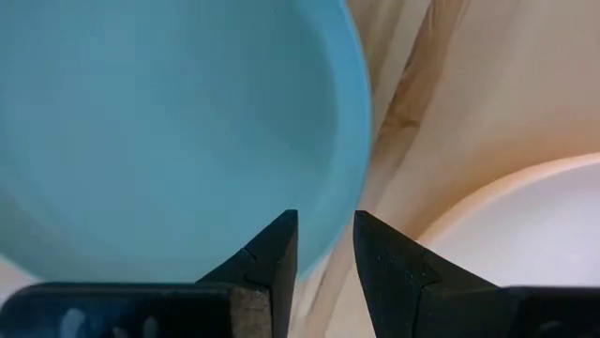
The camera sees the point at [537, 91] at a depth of 12.4 cm.
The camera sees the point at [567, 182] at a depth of 12.9 cm.
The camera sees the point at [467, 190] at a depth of 14.1 cm.
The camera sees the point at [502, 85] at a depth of 12.4 cm.
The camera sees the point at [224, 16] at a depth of 11.8 cm.
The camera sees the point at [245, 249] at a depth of 7.3 cm.
